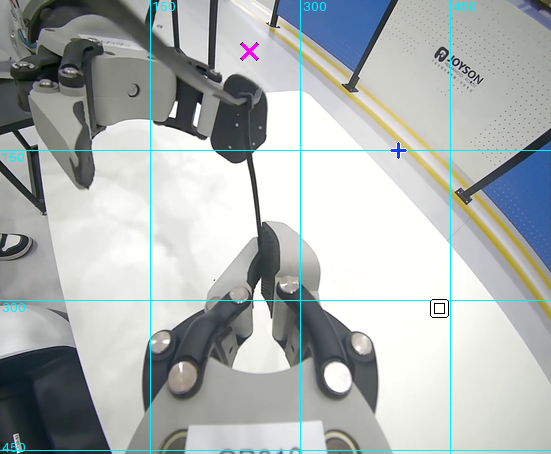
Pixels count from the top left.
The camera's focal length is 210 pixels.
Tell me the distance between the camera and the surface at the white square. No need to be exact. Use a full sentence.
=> The estimated depth of the surface at the white square from the camera is 32 centimeters.
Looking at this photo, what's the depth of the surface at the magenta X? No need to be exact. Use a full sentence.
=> Measured from the camera, the surface at the magenta X is 161 centimeters away.
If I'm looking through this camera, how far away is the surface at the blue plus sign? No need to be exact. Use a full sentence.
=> The z-distance from the camera to the surface at the blue plus sign is 146 centimeters.
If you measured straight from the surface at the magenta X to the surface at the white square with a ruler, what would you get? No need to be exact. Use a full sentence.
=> Going straight from the surface at the magenta X to the surface at the white square covers 202 centimeters.
